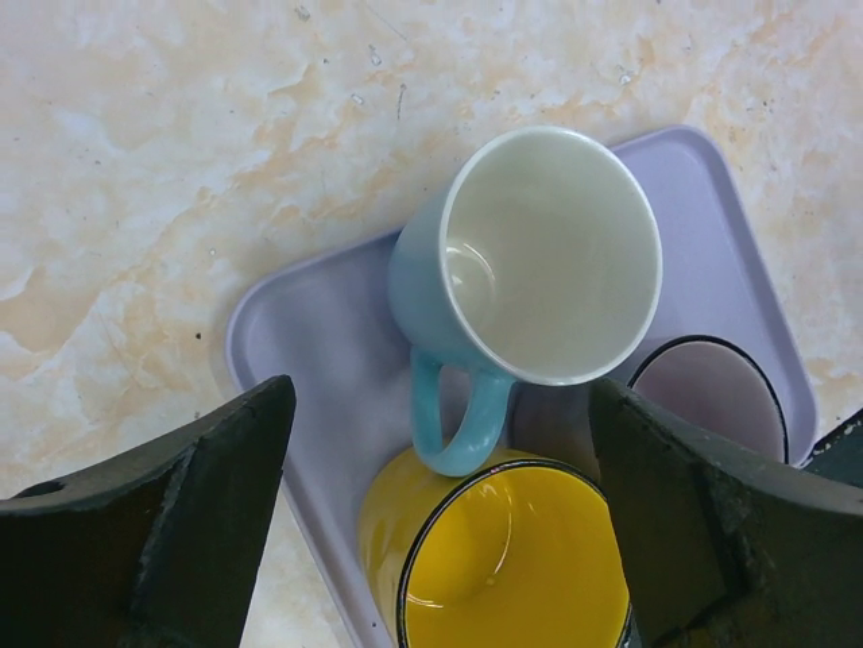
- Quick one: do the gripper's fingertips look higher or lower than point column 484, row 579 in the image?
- Higher
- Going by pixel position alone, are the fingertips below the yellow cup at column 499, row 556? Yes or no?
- No
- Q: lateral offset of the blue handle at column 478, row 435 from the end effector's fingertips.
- Right by 1.1 centimeters
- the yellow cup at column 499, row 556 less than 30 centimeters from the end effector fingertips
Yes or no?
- Yes
